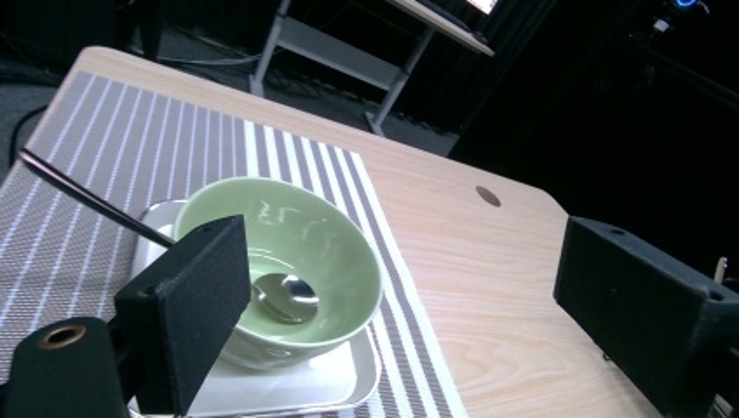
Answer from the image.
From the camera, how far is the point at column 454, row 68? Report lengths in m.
Maybe 2.526m.
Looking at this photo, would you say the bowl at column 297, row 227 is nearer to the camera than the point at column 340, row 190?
yes
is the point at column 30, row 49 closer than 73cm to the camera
no
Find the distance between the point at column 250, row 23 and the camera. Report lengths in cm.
The point at column 250, row 23 sits about 212.4cm away.
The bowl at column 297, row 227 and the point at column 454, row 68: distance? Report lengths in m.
Close to 2.526m.
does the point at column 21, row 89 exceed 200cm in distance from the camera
no
